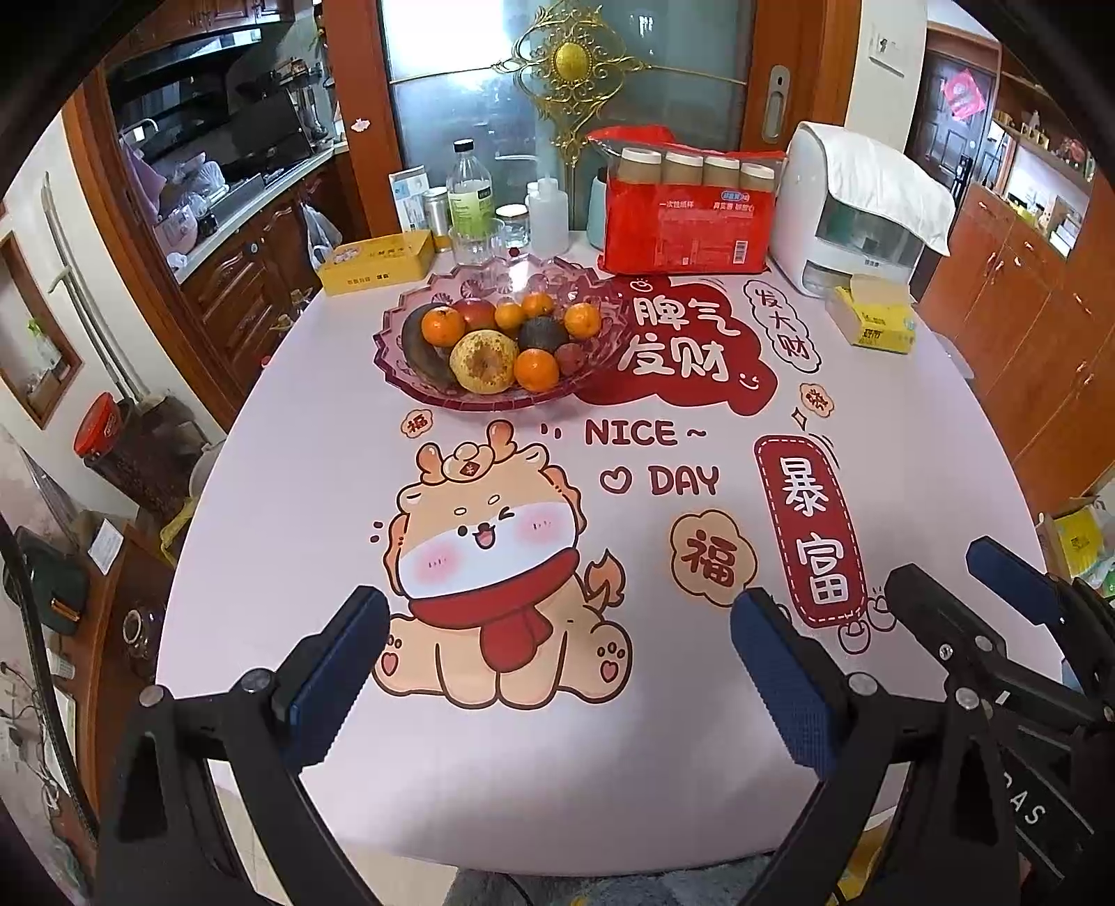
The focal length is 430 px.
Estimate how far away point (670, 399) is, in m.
0.448
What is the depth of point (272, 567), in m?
0.344
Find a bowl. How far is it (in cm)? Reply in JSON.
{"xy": [426, 392], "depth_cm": 38.6}
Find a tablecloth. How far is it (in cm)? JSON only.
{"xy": [628, 766], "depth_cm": 25.6}
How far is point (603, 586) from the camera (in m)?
0.337
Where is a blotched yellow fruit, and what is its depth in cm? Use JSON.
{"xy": [484, 359], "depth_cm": 40.9}
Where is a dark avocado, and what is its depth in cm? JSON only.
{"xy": [543, 335], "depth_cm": 42.9}
